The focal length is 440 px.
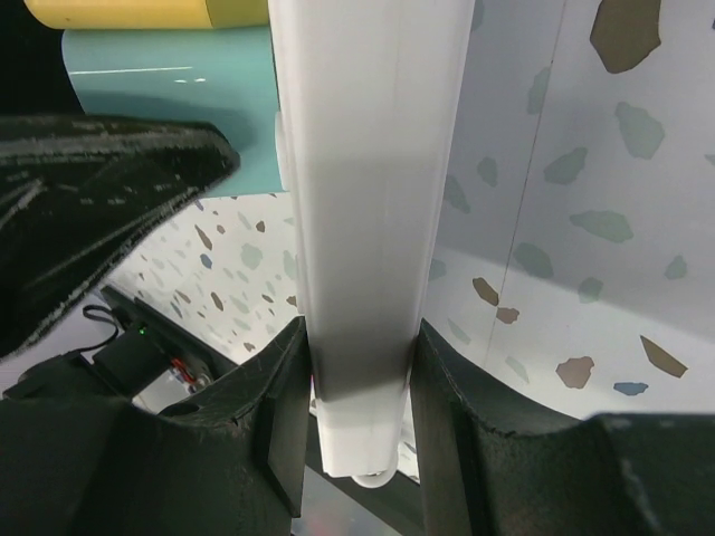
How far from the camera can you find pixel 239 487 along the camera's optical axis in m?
0.07

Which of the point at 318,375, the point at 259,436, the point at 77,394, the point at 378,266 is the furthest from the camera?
the point at 77,394

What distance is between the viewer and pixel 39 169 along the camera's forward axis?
8.0 centimetres

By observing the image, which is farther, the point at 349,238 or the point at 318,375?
the point at 318,375

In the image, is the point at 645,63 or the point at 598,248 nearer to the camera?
the point at 645,63

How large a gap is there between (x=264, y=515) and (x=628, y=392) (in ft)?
0.46

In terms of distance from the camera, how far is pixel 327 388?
134 millimetres

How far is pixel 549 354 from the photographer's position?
0.563ft

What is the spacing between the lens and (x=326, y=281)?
0.10 metres

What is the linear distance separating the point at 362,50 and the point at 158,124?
4.5cm

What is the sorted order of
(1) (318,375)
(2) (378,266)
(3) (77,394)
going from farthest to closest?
(3) (77,394) → (1) (318,375) → (2) (378,266)

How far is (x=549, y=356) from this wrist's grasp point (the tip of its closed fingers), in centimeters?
7.8

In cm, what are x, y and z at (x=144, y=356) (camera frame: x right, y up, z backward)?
(-23.5, -8.7, -46.3)

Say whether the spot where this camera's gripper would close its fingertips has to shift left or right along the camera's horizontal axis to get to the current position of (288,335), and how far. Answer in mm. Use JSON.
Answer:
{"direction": "left", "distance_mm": 21}

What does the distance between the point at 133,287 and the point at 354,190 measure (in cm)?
46.2

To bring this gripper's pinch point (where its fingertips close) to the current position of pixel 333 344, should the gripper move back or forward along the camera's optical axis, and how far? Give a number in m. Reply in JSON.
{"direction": "back", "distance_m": 0.031}

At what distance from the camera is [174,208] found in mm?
100

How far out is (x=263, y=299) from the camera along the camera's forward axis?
295 mm

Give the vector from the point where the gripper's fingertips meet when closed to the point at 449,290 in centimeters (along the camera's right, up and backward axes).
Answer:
(3.6, 1.1, -3.5)

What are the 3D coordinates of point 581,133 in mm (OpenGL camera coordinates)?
(58, 38, -117)

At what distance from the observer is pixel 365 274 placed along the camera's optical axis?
101 mm

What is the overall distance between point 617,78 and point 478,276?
82mm

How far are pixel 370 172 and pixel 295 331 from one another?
0.07 m

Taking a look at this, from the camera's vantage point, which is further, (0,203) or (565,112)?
(565,112)

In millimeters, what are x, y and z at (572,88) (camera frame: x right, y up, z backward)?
(53, 48, -112)

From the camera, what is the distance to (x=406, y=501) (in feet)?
1.14
